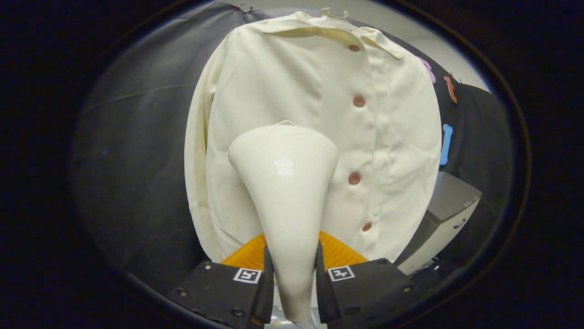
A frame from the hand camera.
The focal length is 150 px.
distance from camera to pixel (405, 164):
16.0 cm
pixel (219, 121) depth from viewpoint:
15.1 cm
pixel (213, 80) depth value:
14.7 cm
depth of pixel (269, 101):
14.7 cm
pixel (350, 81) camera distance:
13.8 cm
